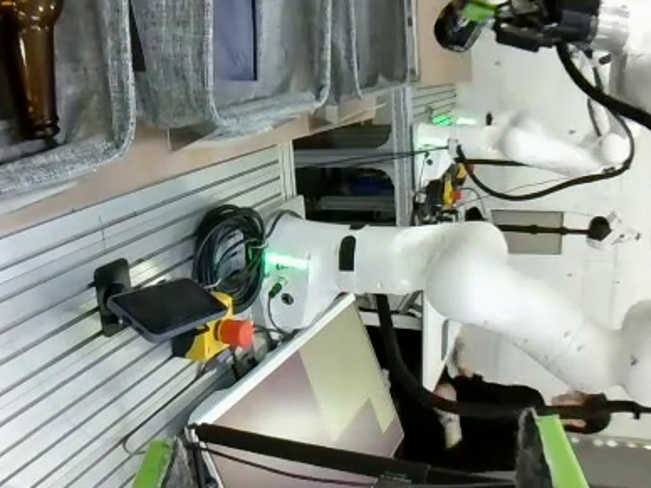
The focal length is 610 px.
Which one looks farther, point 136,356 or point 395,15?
point 395,15

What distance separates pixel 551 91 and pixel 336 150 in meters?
1.55

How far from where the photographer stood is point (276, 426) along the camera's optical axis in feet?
3.07

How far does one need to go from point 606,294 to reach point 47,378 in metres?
3.39

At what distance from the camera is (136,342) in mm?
734

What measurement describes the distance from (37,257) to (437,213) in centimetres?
175.1

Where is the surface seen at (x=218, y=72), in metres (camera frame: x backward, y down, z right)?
(-0.606, -0.178, -0.107)

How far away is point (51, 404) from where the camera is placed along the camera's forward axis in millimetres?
595

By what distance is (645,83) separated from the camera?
0.69 meters

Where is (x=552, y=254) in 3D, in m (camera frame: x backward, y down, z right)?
(-3.252, 0.043, 1.276)

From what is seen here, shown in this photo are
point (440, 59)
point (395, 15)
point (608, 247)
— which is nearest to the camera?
point (395, 15)

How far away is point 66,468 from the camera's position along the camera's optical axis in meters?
0.61

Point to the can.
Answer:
[468, 15]

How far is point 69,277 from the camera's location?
2.017 feet

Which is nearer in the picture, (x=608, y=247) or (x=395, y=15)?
(x=395, y=15)

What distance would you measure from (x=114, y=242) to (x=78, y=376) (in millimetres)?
164

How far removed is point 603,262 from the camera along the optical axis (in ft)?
10.83

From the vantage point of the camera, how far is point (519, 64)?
3.03m
